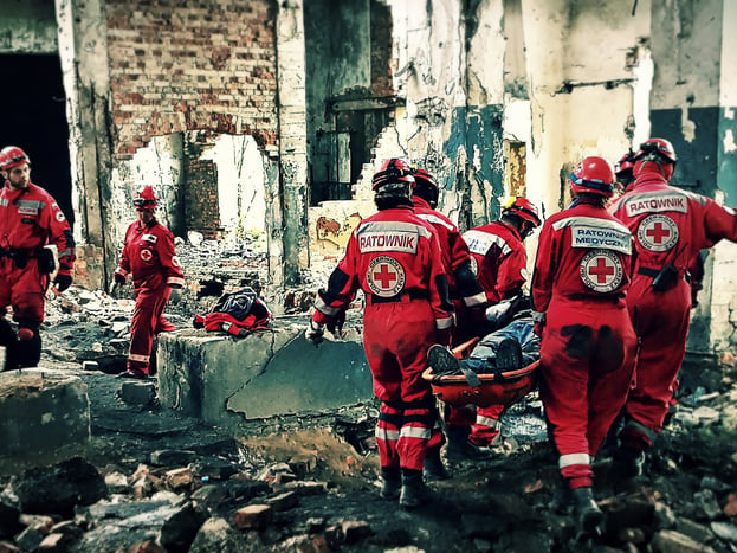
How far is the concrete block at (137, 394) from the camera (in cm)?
683.2
